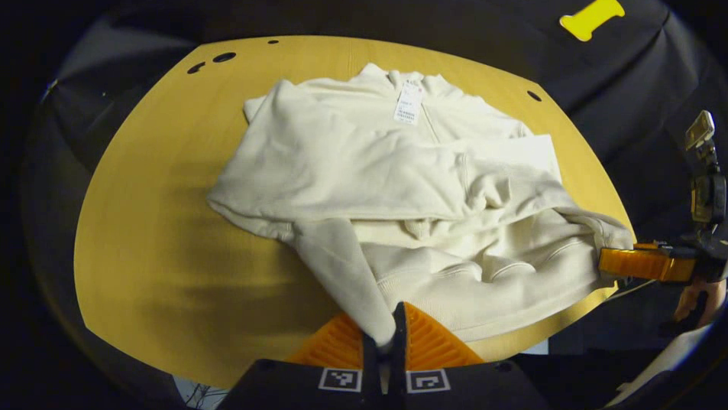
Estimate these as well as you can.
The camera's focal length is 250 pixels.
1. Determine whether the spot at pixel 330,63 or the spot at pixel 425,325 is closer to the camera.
The spot at pixel 425,325
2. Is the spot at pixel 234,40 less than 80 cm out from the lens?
Yes
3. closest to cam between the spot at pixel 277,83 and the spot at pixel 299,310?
The spot at pixel 299,310
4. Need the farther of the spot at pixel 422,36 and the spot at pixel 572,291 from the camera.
The spot at pixel 422,36
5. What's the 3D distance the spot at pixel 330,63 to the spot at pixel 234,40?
32 cm
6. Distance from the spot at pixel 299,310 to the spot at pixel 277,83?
32 cm
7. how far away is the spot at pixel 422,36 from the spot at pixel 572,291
64 cm
